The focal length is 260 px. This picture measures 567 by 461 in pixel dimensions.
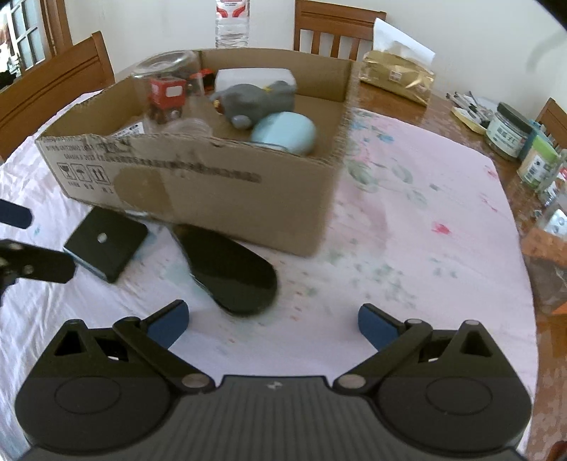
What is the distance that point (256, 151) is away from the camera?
111 mm

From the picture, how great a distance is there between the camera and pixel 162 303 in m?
0.151

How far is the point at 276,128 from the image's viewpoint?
0.636 ft

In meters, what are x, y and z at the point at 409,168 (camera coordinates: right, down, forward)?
(0.138, -0.077, 0.235)

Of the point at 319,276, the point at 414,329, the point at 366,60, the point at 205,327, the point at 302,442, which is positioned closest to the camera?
the point at 302,442

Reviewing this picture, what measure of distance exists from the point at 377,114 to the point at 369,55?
159 millimetres

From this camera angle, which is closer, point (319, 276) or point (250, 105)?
point (319, 276)

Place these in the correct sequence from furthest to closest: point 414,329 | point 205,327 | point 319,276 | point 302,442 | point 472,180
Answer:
point 472,180, point 319,276, point 205,327, point 414,329, point 302,442

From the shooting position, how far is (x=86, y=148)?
136 mm

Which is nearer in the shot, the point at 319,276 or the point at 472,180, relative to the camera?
the point at 319,276

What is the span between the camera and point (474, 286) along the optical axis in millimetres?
159

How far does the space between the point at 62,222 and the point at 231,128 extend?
187mm

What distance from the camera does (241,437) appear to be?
39 millimetres

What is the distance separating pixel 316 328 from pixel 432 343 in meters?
0.077

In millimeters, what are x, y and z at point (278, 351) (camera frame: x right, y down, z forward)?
(2, 59, 137)

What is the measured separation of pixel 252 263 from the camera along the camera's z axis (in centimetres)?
15.9

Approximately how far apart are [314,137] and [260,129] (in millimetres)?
44

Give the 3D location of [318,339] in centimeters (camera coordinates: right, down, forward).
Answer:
(2.5, 5.4, 14.1)

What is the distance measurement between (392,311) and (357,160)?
5.94 inches

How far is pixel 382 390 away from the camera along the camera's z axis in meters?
0.050

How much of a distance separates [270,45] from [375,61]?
0.911 metres

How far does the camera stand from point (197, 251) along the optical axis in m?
0.162

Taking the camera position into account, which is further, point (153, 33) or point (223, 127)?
point (153, 33)
